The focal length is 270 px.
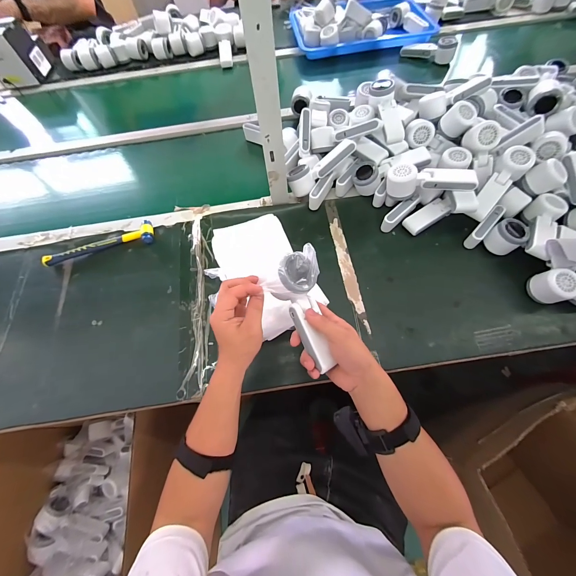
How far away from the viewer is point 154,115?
178.2cm

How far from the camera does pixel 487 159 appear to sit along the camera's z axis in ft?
1.893

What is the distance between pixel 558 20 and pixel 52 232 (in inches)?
70.81

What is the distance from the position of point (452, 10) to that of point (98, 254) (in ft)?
4.690

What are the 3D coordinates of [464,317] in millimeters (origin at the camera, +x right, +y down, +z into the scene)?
(342, 57, 525)

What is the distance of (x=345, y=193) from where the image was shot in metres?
0.651

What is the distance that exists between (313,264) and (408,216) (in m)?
0.340

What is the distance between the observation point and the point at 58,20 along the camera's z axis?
1035 millimetres

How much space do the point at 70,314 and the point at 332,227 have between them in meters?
0.595

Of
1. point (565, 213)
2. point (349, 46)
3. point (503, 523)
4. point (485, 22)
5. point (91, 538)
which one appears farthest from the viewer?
point (485, 22)

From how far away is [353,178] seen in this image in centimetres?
61.9

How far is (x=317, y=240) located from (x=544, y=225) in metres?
0.447

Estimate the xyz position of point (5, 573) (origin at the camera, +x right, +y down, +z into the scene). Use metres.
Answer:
(-0.643, 0.651, 0.617)

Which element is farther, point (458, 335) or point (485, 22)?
point (485, 22)

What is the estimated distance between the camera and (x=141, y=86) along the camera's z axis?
62.43 inches

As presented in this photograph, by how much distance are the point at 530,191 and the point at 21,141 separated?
221.7 centimetres

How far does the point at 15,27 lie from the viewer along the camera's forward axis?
34.31 inches

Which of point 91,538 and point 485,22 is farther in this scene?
point 485,22

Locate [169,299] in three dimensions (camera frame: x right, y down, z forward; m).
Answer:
(-0.250, 0.025, 0.571)

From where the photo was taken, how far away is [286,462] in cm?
56.6

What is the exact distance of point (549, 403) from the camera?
0.599 metres

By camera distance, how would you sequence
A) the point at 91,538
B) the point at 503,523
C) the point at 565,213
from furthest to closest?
the point at 91,538, the point at 565,213, the point at 503,523

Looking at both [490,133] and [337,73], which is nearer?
[490,133]
